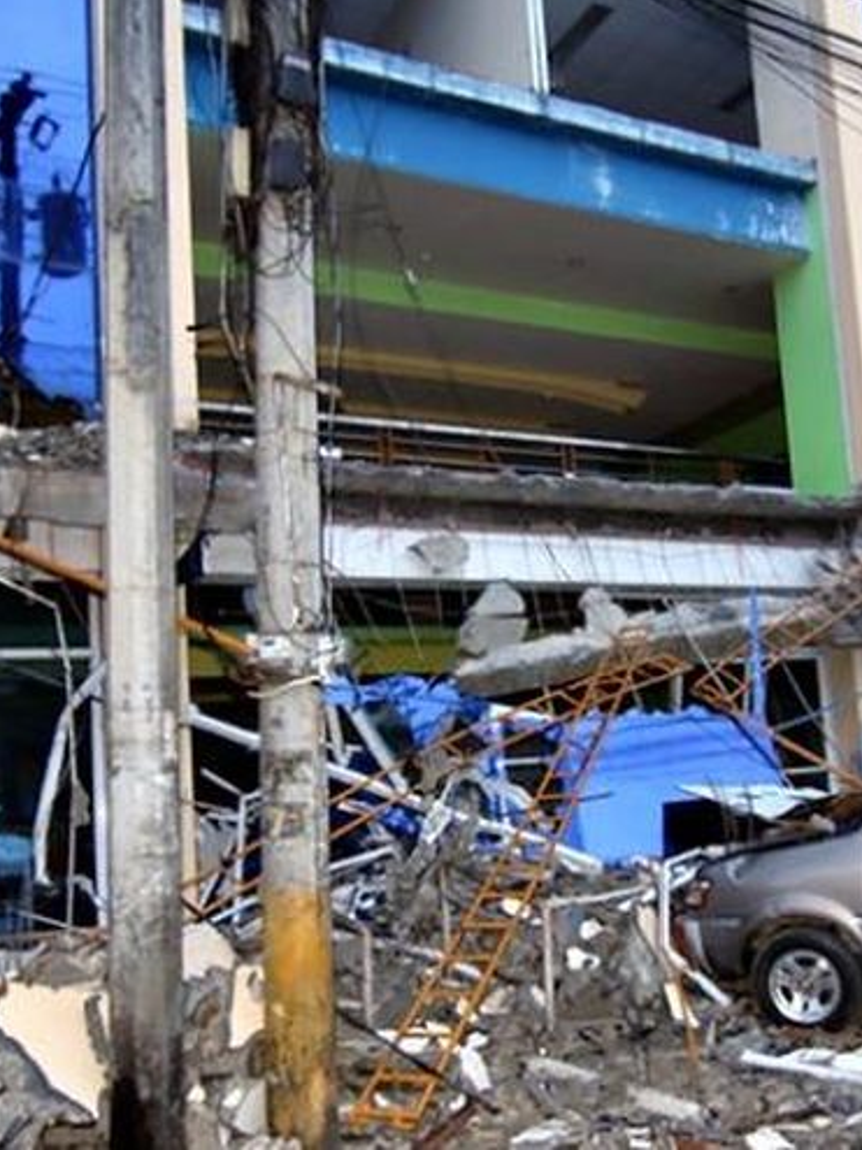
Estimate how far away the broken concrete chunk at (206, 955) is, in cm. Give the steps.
Opposite edges: (202, 923), (202, 978)
Physical span ~ 29.6 cm
Apparent span = 978 - 923 = 55 px
Focal length ~ 1410 px
Depth = focal length * physical span / apparent span = 1410 * 29.6 / 55 = 758.8 cm
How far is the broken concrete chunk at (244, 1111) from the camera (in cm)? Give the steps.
Opposite edges: (244, 1079), (244, 1136)
Physical span ~ 25.9 cm
Apparent span = 1136 - 1079 = 57 px
Depth = focal length * physical span / apparent span = 1410 * 25.9 / 57 = 640.7 cm
